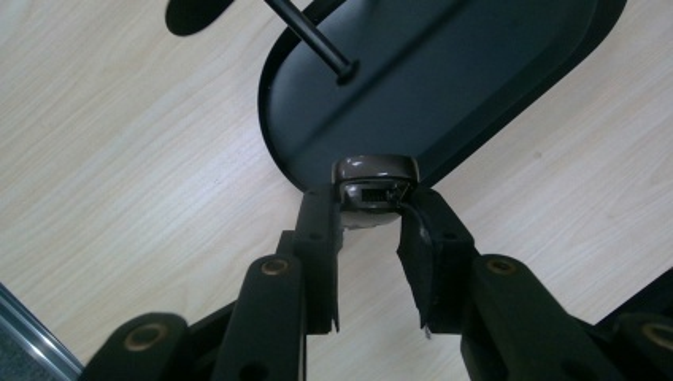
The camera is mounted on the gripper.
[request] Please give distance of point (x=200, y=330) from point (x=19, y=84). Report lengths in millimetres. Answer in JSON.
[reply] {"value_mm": 314}
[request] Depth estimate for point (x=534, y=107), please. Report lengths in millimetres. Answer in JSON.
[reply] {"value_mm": 275}
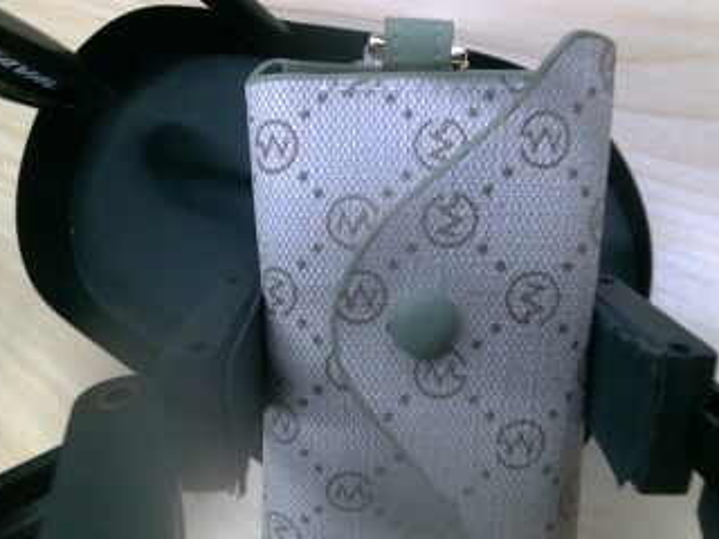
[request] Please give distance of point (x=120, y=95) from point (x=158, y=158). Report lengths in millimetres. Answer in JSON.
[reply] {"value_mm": 52}
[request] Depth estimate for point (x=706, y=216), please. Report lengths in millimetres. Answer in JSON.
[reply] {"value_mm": 144}
